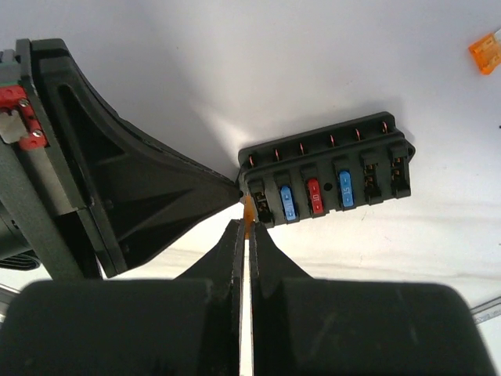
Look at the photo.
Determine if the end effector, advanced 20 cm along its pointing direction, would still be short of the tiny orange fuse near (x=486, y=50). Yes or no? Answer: No.
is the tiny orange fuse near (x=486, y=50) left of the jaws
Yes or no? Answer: No.
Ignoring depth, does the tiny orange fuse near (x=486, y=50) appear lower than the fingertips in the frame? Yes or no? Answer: No.
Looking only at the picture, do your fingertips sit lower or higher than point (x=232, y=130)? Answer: Lower.
